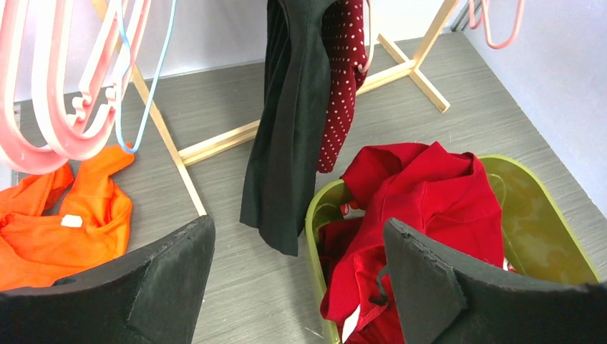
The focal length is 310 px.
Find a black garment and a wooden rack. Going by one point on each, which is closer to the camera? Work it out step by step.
Black garment: pixel (283, 160), depth ≈ 30.3 cm
Wooden rack: pixel (207, 148), depth ≈ 59.4 cm
Compare the depths: 30.3 < 59.4
Answer: black garment
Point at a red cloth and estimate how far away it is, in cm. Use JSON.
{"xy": [418, 184], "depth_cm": 36.2}
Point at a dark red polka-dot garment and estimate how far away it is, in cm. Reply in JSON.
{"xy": [342, 19], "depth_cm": 33.2}
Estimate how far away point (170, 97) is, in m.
0.664
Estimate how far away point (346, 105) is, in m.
0.369
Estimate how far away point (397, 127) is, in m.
0.706
